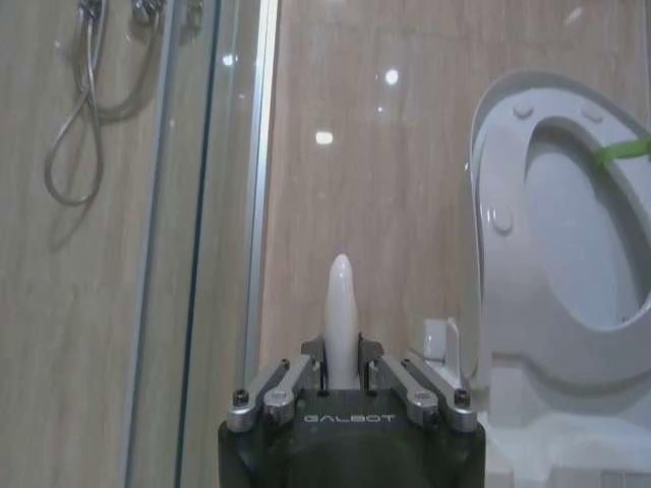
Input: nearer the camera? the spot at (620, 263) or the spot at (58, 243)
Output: the spot at (620, 263)
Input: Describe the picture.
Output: A robot gripper holds a smooth white object with a rounded tip in a bathroom, with a toilet on the right and a glass partition and shower hose on the left.
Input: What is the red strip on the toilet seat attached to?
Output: The strip at the toilet seat is green, not red.
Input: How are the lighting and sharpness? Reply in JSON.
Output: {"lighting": "dim, with bright reflections on the wall", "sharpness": "slightly soft"}
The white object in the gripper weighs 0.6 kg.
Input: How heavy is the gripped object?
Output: 0.6 kg
